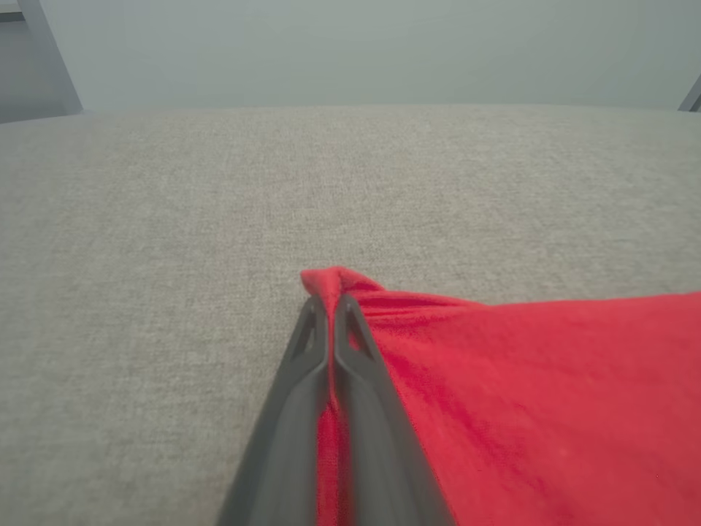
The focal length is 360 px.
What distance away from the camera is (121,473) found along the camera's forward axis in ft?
0.267

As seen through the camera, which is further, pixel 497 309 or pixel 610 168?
pixel 610 168

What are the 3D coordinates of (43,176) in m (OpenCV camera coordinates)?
(-0.156, -0.044, 0.169)

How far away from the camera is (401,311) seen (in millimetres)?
116

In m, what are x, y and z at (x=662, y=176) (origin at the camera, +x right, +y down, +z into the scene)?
(0.160, -0.044, 0.184)

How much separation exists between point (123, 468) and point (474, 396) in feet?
0.295

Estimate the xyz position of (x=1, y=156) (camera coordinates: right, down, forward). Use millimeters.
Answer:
(-197, -60, 185)

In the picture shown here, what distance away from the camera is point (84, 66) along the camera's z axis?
424 mm

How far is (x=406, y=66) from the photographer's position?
0.473 meters

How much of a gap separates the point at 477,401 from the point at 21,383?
127 millimetres

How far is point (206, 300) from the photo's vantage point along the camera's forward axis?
0.116m

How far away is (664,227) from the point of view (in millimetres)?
152

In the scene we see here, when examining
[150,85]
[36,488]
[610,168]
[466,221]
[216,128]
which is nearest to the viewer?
[36,488]

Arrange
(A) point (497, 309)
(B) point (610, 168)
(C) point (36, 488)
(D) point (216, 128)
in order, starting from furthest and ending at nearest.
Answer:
(D) point (216, 128) → (B) point (610, 168) → (A) point (497, 309) → (C) point (36, 488)

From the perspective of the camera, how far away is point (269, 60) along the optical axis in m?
0.444

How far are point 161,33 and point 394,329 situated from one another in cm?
47.8

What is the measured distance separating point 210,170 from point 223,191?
0.022 metres

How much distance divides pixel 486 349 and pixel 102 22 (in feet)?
1.718

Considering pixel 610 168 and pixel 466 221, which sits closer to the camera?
pixel 466 221

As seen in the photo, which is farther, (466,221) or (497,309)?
(466,221)

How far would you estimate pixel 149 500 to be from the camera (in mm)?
78

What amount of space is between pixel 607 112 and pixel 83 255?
0.331m

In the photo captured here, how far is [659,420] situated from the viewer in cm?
9.7
